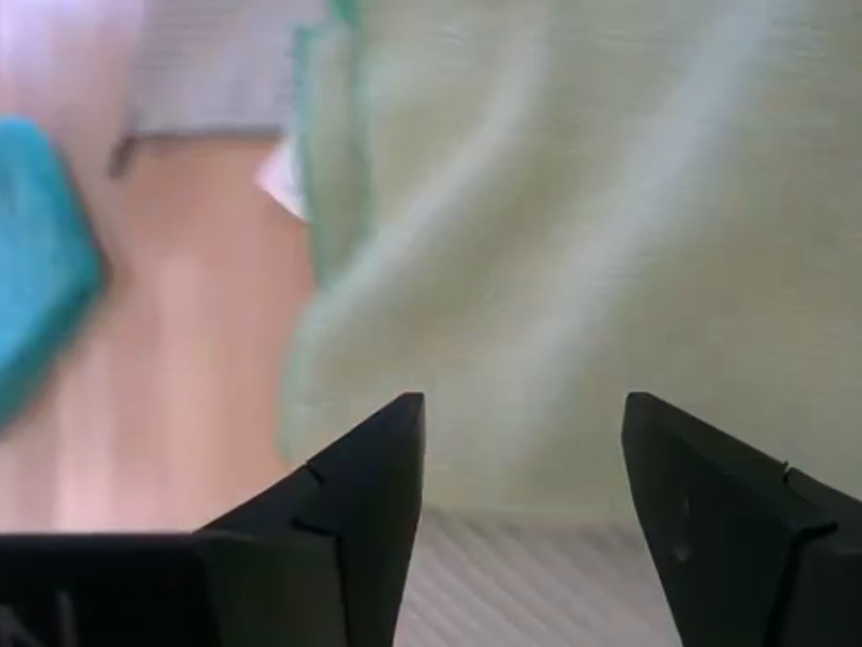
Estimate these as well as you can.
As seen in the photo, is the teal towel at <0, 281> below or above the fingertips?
above
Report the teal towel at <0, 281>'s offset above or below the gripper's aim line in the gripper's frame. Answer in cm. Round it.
3 down
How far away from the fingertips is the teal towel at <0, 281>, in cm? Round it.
37
